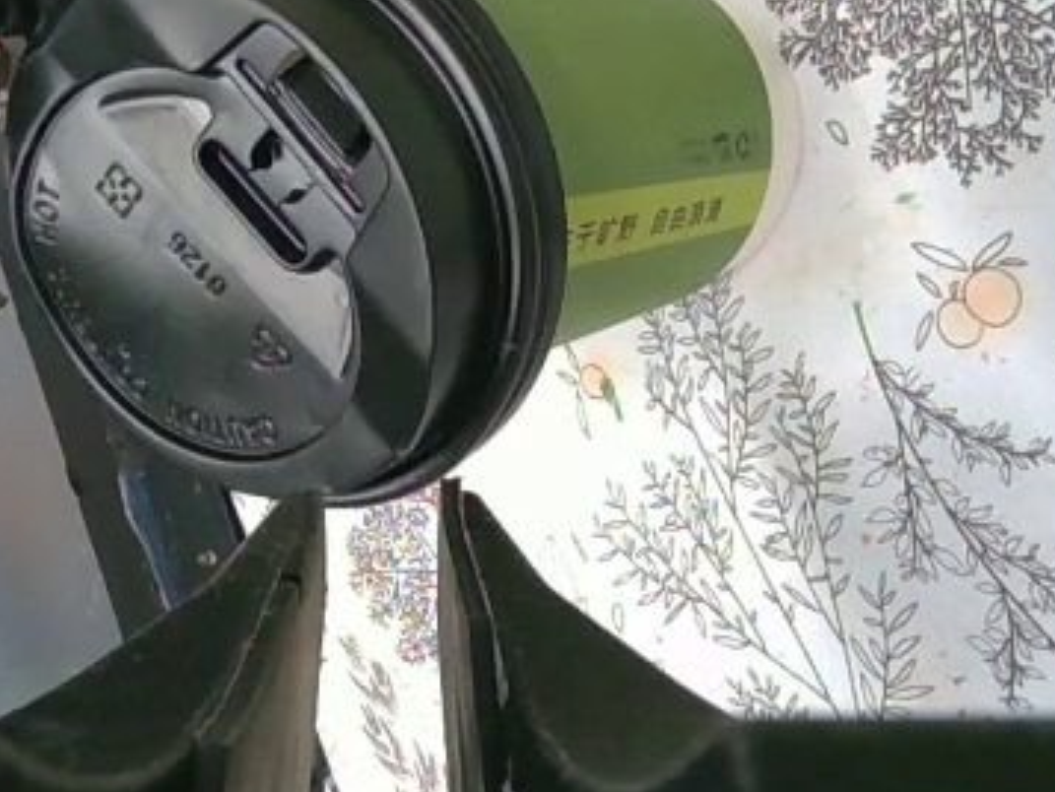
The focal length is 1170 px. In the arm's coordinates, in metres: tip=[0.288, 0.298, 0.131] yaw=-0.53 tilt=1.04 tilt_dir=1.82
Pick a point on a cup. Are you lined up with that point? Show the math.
Cup: at (421, 164)
Going straight down, the gripper lands at: (850, 386)
Offset right in the image ~ 0.005 m (as if seen from straight overhead; perspective puts the point's pixel left of the landing spot)
Offset up in the image ~ 0.045 m
Image right, in the arm's axes = (cos(yaw), sin(yaw)) = (cos(-0.53), sin(-0.53)) = (0.863, -0.506)
Image up, in the arm's axes = (-sin(yaw), cos(yaw)) = (0.506, 0.863)
Move = offset right * image right + offset up * image up = 0.005 * (0.863, -0.506) + 0.045 * (0.506, 0.863) = (0.027, 0.036) m
Goal = tip + move = (0.288, 0.298) + (0.027, 0.036) = (0.315, 0.334) m
Length of the move = sqrt(0.027**2 + 0.036**2) = 0.045 m
Lined up (within 0.02 m)? 0.045 >= 0.02, so no
